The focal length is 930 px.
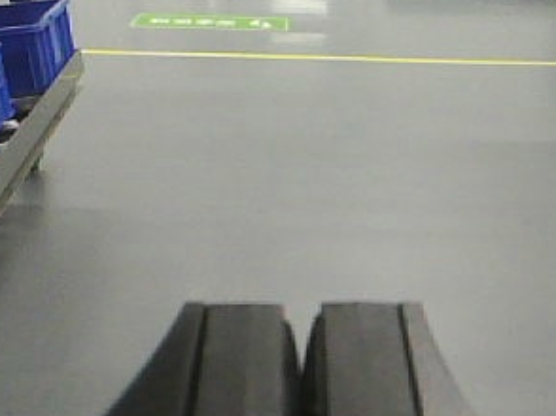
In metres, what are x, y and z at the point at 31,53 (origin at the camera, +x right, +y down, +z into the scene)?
(-0.568, -0.355, 2.121)

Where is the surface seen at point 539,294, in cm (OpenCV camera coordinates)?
(57.3, 18.5, 206.5)

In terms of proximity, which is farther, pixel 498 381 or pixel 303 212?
pixel 303 212

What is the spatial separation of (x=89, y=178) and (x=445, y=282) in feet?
3.434

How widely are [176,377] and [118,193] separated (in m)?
2.431

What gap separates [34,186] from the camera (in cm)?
252.5

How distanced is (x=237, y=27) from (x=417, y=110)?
4.568 ft

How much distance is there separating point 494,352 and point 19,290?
0.995 meters

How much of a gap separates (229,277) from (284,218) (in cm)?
33.1

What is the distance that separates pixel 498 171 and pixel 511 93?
78.6cm

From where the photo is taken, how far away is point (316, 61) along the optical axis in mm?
3755

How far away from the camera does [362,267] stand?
2.156m

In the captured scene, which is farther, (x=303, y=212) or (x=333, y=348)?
(x=303, y=212)

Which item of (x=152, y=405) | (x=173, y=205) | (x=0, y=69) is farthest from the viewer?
(x=173, y=205)

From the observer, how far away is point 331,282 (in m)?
2.088

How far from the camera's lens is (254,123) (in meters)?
3.033

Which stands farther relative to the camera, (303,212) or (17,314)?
(303,212)

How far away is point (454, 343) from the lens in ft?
6.188

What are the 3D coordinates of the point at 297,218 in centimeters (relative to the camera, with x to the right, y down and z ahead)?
(5.2, 2.6, 238.0)

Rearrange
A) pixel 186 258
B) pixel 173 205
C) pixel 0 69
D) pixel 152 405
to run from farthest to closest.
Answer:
pixel 173 205
pixel 186 258
pixel 0 69
pixel 152 405

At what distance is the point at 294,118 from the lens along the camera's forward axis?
10.107 ft

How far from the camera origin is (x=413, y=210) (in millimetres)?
2430

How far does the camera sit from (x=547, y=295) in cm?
205.7
